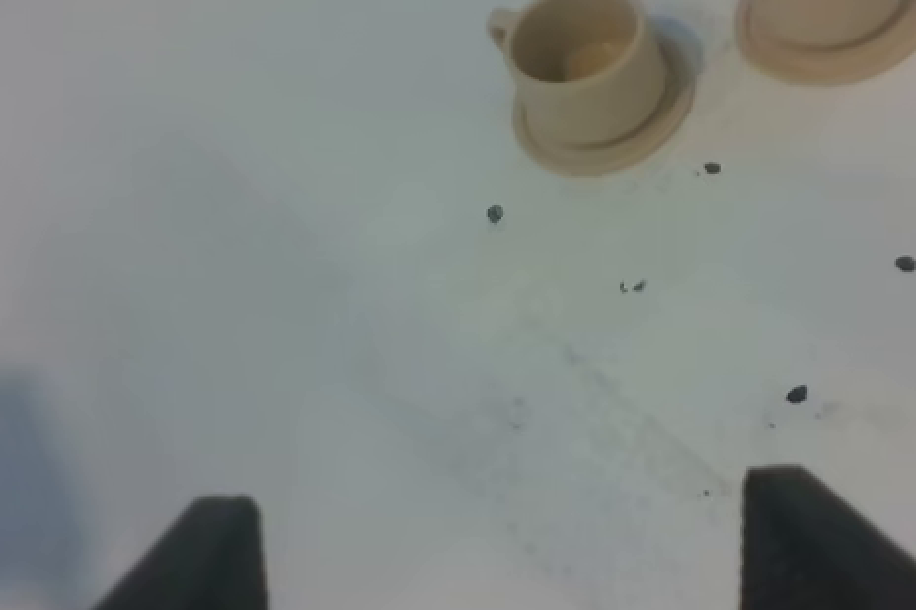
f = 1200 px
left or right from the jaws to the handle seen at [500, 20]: right
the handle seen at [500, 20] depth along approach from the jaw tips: 35.9 cm
